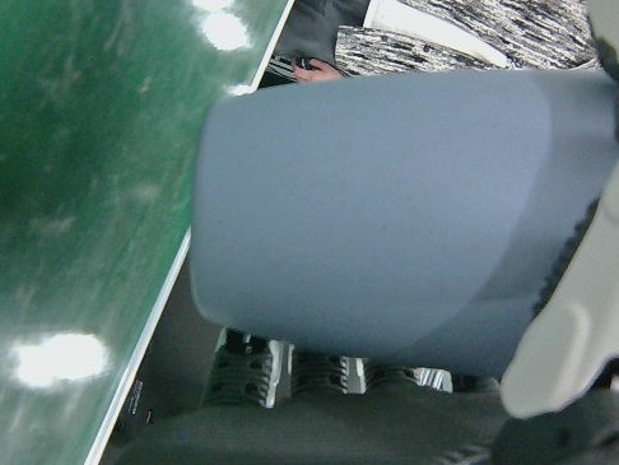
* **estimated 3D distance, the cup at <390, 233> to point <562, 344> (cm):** 3.6
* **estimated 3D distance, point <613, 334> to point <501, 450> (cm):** 2.4
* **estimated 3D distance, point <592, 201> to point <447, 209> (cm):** 2.4
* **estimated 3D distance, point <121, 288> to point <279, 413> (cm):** 13.2
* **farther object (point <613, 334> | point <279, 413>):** point <279, 413>
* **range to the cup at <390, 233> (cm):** 10.6
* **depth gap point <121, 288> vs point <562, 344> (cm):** 14.2
